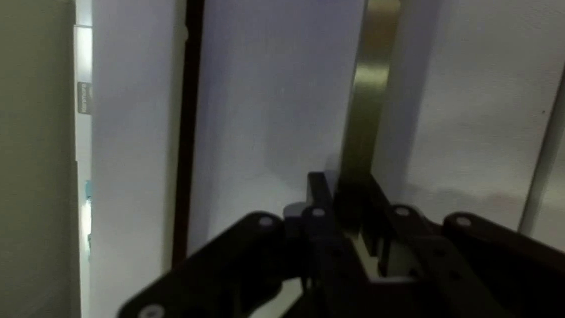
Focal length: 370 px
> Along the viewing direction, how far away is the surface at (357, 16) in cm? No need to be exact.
The surface at (357, 16) sits about 15 cm away.
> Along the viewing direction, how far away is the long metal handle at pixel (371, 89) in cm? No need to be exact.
The long metal handle at pixel (371, 89) sits about 14 cm away.
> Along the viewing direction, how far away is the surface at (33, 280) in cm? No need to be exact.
The surface at (33, 280) sits about 79 cm away.
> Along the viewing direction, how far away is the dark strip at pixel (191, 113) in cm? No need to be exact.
The dark strip at pixel (191, 113) sits about 16 cm away.
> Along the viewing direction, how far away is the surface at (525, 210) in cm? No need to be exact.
The surface at (525, 210) sits about 17 cm away.
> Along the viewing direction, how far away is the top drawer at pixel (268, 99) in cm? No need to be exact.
The top drawer at pixel (268, 99) sits about 16 cm away.
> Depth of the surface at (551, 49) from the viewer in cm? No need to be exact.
The depth is 15 cm.
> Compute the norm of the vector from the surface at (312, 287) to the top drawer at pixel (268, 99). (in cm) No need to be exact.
I get 9 cm.
